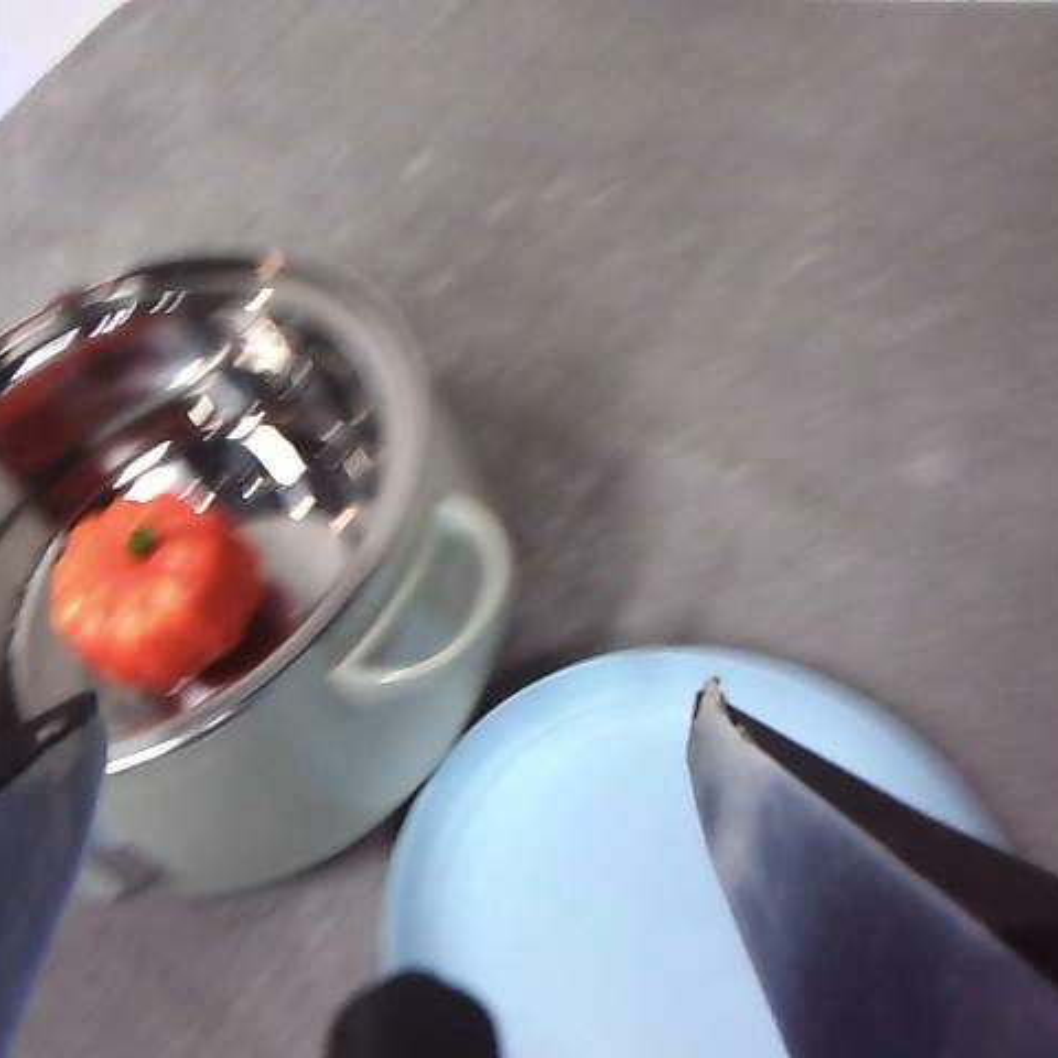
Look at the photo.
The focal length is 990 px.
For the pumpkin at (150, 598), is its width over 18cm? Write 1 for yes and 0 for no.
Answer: 0
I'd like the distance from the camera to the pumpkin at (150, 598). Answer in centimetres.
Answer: About 36.2cm
